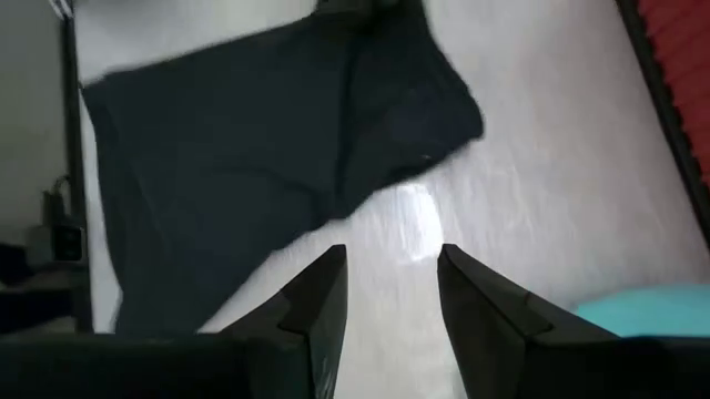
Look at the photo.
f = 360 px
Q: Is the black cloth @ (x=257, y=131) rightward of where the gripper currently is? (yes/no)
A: No
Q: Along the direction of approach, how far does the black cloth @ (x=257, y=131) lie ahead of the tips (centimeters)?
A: 33.9 centimeters
